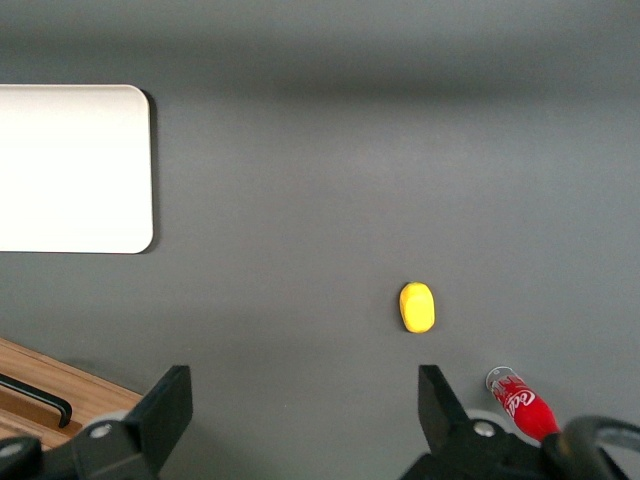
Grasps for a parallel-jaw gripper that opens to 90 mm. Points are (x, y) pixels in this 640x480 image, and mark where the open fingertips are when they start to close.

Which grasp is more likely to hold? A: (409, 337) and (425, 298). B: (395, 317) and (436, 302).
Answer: B

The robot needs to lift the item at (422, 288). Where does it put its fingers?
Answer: [[393, 309], [436, 301]]

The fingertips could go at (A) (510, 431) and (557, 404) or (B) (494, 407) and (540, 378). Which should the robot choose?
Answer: A

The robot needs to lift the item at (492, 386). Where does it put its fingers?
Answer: [[508, 426], [556, 403]]

